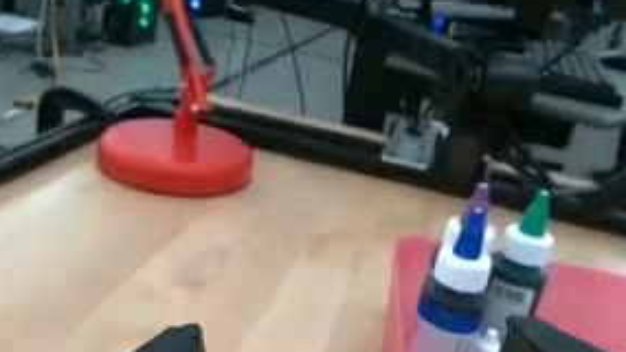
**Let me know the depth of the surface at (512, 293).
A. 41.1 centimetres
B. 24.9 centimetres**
A. 41.1 centimetres

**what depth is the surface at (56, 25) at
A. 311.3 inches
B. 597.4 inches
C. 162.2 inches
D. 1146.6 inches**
C. 162.2 inches

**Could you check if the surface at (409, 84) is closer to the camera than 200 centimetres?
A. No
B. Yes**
B. Yes

